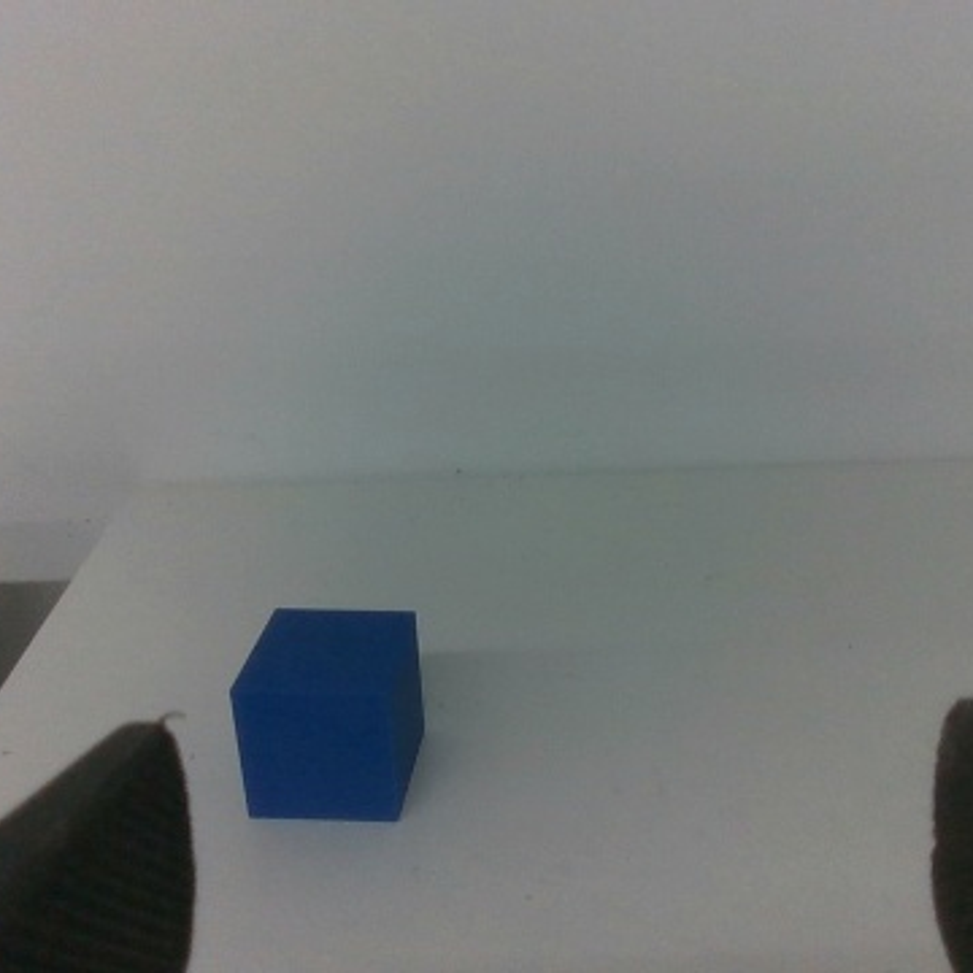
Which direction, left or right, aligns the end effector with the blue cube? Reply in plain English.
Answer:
Left, as far as I can tell.
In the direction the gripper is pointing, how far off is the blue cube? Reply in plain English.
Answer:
I'd say 232mm.
